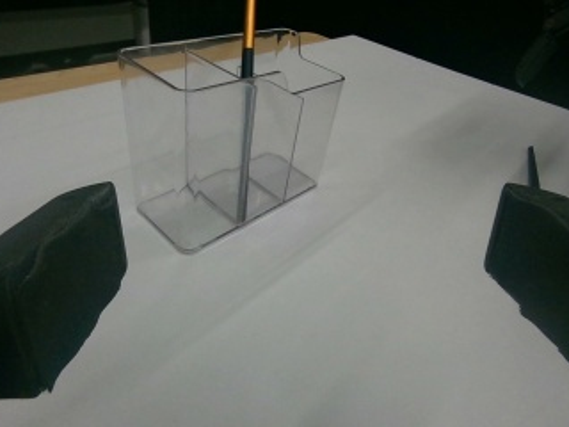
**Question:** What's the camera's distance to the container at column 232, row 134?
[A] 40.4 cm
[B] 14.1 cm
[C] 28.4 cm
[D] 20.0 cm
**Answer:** D

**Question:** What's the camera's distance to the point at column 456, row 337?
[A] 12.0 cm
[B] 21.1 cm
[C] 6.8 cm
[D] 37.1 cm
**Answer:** B

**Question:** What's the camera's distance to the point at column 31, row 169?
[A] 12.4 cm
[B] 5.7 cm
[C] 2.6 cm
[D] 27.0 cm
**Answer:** D

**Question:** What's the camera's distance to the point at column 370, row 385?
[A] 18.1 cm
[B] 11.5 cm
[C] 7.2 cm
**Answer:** A

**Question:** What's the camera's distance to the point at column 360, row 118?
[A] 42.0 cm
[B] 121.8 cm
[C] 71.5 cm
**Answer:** A

